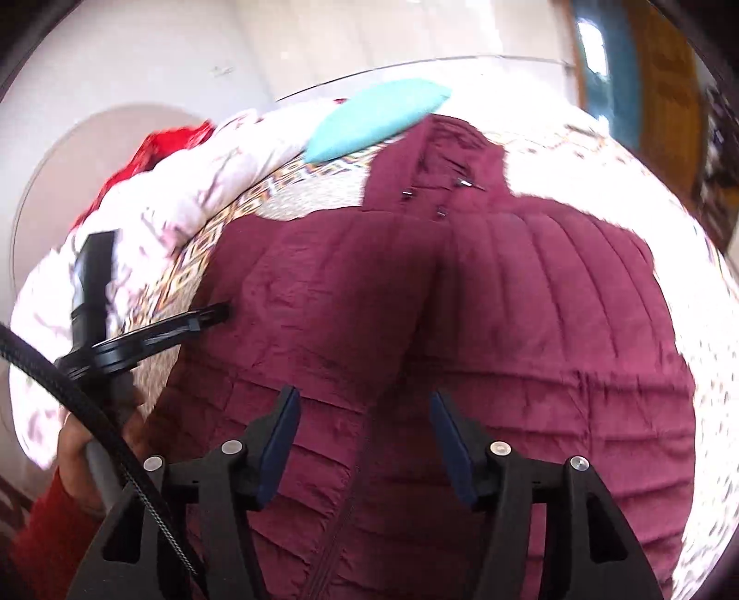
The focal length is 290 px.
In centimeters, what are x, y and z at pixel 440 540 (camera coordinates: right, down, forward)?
(4.2, 12.3, 11.7)

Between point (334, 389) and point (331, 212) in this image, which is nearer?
point (334, 389)

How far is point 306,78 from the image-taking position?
1498 millimetres

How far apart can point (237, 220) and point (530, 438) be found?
389 millimetres

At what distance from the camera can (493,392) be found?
16.5 centimetres

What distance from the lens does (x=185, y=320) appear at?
0.186 metres

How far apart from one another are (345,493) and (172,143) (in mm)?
1449

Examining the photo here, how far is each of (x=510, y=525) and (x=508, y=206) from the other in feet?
1.053

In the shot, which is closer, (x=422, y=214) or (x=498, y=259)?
(x=498, y=259)

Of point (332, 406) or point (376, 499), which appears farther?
point (332, 406)

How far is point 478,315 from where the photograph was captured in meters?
0.203

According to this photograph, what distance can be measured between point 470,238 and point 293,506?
10.26 inches

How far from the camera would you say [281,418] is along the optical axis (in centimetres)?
9.2

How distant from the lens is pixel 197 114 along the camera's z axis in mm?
1173

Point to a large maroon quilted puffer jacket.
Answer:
[508, 323]

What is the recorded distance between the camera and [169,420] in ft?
0.733

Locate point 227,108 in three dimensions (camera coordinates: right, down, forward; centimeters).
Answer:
(-92.7, -142.1, 136.1)

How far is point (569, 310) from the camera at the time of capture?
169 mm
